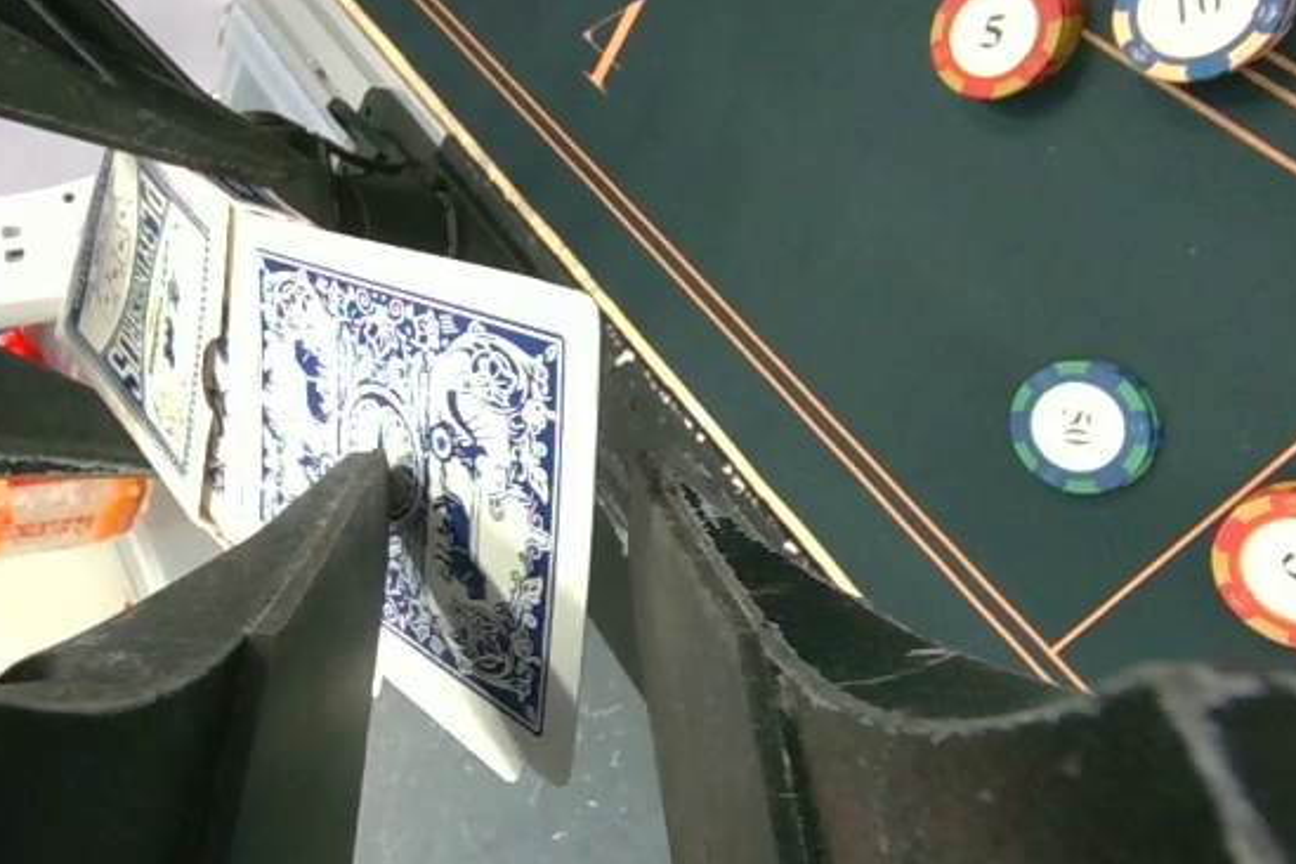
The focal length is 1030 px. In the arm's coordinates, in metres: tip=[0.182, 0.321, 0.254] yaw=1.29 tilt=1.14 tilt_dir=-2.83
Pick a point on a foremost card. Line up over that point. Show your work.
Foremost card: pixel (409, 352)
Where the gripper would land: (501, 530)
Gap right in the image ~ -0.003 m
Gap up in the image ~ 0.025 m
Image right, in the arm's axes = (cos(yaw), sin(yaw)) = (cos(1.29), sin(1.29)) = (0.277, 0.961)
Image up, in the arm's axes = (-sin(yaw), cos(yaw)) = (-0.961, 0.277)
Move = gap right * image right + gap up * image up = -0.003 * (0.277, 0.961) + 0.025 * (-0.961, 0.277) = (-0.025, 0.004) m
Goal = tip + move = (0.182, 0.321) + (-0.025, 0.004) = (0.157, 0.325) m
Length of the move = sqrt((-0.025)**2 + 0.004**2) = 0.025 m
Already lined up (within 0.02 m)? 0.025 >= 0.02, so no
